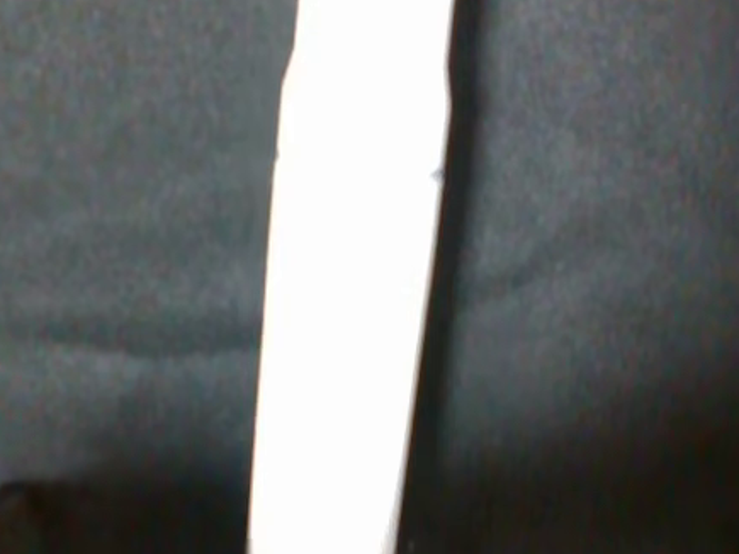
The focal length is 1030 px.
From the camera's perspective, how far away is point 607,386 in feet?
0.391

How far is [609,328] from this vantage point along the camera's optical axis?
0.117 m

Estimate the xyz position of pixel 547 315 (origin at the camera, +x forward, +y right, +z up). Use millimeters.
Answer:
(116, 20, -4)

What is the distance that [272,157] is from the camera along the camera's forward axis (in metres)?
0.111

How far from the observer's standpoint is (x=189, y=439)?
0.393 ft

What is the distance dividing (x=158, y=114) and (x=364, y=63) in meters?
0.024

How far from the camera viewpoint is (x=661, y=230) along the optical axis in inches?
4.50

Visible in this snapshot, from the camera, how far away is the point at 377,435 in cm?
11.1

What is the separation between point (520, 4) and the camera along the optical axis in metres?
0.108

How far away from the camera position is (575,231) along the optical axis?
4.49 inches

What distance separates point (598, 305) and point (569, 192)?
13 millimetres

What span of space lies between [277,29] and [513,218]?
0.106 feet

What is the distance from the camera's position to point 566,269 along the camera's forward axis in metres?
0.115

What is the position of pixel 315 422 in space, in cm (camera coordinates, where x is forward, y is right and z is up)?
(11.0, -0.6, -1.6)

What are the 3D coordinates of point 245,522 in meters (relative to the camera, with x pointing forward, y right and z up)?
(0.123, -0.015, -0.029)

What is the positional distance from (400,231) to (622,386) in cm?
3.5

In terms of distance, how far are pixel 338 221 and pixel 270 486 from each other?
3.1cm

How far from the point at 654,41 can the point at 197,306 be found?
5.7 centimetres
